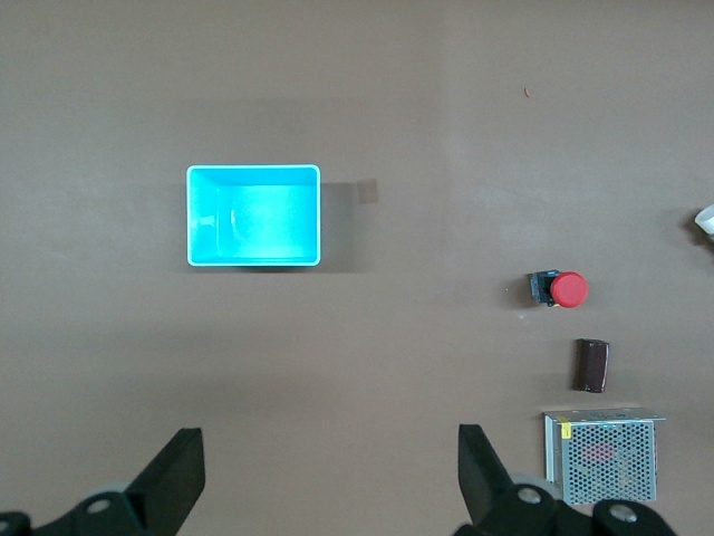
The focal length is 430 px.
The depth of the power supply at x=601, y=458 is 51 centimeters.
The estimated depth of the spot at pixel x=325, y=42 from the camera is 53 centimeters.
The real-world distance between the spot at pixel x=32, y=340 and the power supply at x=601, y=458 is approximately 71 centimeters.
